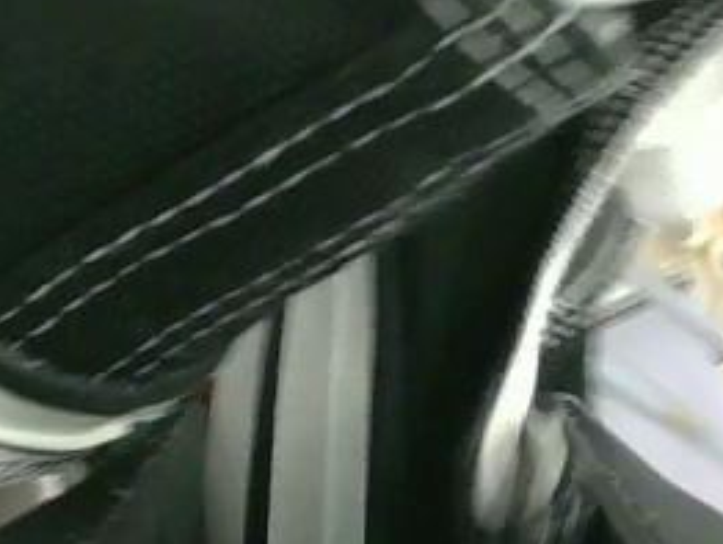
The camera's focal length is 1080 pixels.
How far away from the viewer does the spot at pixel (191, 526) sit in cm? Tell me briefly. It's about 12.2 cm away.
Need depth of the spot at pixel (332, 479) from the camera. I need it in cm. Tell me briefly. The depth is 11.0 cm.
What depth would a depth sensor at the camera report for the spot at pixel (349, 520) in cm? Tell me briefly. Approximately 10.9 cm.
